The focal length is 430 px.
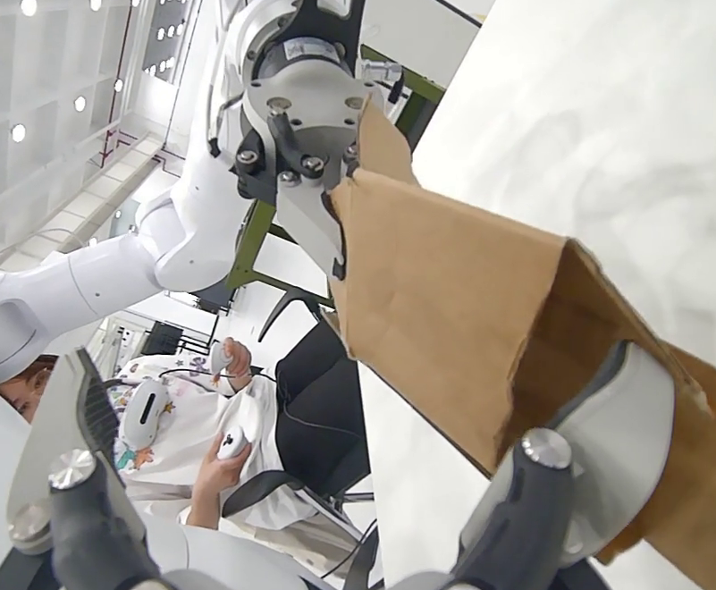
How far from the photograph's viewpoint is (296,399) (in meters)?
0.897

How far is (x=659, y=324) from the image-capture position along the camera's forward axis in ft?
0.775

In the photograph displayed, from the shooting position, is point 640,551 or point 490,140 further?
point 490,140

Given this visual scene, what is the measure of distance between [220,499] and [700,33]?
94.9 cm

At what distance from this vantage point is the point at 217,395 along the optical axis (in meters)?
0.980

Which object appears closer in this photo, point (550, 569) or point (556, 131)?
point (550, 569)

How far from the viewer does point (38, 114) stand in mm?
4928

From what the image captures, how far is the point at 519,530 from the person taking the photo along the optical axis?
6.7cm

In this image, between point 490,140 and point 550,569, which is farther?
point 490,140

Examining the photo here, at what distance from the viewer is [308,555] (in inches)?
35.50

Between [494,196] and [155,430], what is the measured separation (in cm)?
86.6

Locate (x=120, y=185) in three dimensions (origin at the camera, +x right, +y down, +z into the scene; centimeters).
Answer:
(-337.9, -158.9, 587.5)

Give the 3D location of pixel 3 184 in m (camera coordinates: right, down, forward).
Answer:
(-4.276, -1.359, 4.797)

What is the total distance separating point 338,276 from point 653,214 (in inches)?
8.20

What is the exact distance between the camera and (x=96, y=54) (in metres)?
5.409

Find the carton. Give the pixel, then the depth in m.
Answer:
[448, 299], 0.113 m

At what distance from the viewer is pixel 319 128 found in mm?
206

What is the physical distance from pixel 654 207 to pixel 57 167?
272.97 inches
